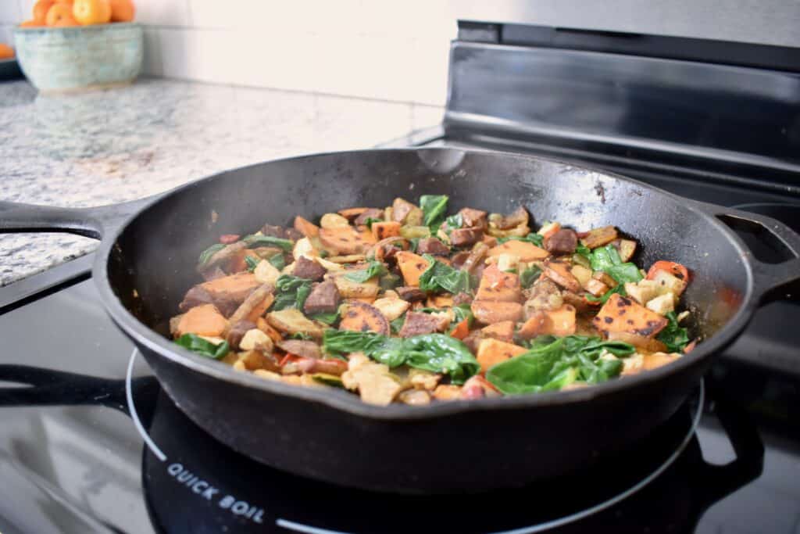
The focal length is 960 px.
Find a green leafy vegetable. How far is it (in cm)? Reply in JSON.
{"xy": [408, 352], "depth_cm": 40.7}
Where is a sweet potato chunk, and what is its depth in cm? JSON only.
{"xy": [628, 318], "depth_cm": 43.1}
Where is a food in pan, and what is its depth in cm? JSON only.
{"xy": [434, 303], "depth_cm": 47.2}
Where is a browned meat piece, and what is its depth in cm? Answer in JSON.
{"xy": [423, 324], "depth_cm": 42.9}
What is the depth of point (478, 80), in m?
0.64
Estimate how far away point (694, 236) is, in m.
0.44
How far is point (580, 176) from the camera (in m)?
0.50
